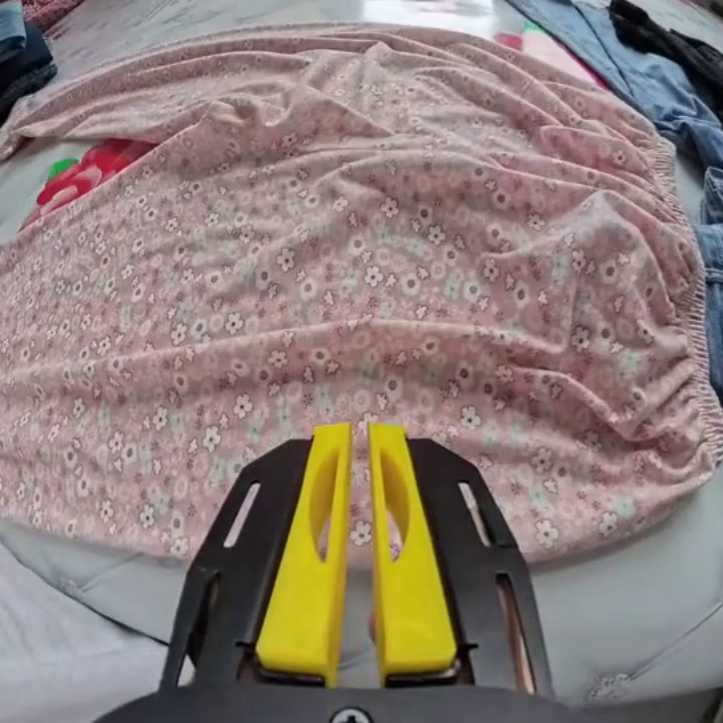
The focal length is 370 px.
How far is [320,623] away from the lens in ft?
0.183

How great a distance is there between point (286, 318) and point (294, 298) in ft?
0.044

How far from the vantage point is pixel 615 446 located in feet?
0.594

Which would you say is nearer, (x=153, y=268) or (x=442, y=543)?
(x=442, y=543)

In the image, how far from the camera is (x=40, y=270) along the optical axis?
247mm

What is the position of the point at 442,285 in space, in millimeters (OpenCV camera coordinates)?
(47, -45, 217)

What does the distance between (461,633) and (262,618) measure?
0.122 feet

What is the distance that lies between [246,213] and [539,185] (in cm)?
20.3

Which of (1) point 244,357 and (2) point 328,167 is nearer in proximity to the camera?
(1) point 244,357

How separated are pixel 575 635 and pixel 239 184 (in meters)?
0.359

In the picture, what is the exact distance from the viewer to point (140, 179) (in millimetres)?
270

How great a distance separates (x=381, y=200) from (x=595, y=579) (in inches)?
10.19

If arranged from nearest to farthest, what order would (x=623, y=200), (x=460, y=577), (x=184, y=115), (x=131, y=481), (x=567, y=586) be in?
(x=460, y=577)
(x=567, y=586)
(x=131, y=481)
(x=623, y=200)
(x=184, y=115)

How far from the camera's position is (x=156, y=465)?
191mm

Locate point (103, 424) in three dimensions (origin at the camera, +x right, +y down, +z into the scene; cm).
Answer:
(-16.4, 3.3, 20.1)

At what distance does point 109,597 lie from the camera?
0.166m

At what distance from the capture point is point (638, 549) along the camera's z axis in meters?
0.161

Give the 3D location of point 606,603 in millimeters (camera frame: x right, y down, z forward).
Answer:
(139, 123, 152)

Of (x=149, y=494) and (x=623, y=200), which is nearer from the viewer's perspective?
(x=149, y=494)

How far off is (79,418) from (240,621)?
22.0 centimetres

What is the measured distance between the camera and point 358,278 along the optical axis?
221 millimetres

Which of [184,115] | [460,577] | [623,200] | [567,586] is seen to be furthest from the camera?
[184,115]

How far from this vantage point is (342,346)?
0.206 meters
